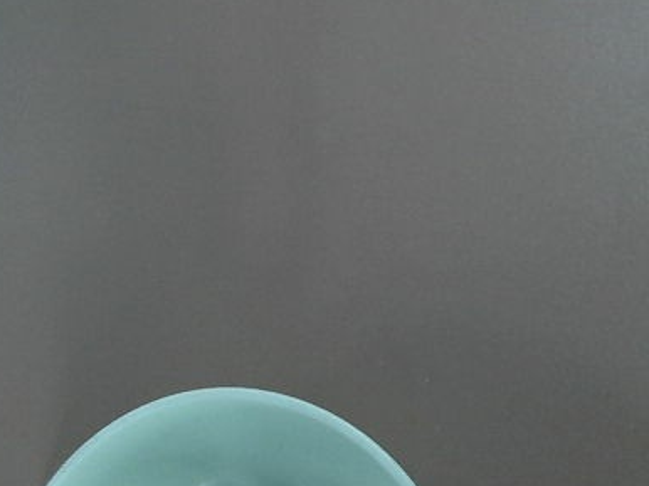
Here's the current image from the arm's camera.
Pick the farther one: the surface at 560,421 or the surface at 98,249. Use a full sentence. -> Checking the surface at 560,421 against the surface at 98,249, the farther from the camera turns out to be the surface at 98,249.
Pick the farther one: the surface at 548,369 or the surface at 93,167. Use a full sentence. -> Checking the surface at 548,369 against the surface at 93,167, the farther from the camera turns out to be the surface at 93,167.
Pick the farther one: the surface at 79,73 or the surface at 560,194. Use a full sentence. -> Checking the surface at 79,73 against the surface at 560,194, the farther from the camera turns out to be the surface at 79,73.
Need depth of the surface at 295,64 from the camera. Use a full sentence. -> The distance from the camera to the surface at 295,64 is 0.318 metres.
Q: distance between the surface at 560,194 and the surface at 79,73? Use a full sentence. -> The actual distance between the surface at 560,194 and the surface at 79,73 is close to 0.207 metres.
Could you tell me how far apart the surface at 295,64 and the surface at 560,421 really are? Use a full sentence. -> The surface at 295,64 and the surface at 560,421 are 0.170 metres apart.
